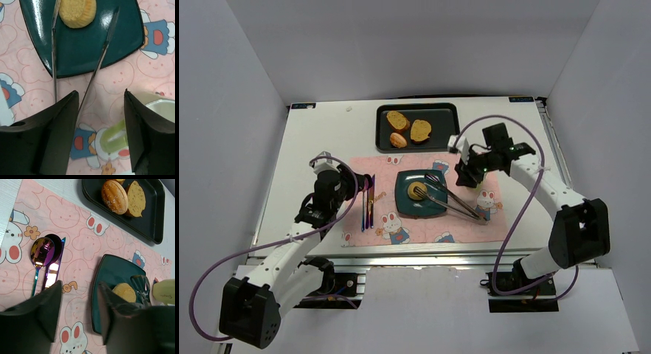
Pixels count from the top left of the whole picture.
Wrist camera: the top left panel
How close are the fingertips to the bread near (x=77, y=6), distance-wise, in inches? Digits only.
6.2
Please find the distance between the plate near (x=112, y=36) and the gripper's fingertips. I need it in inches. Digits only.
5.9
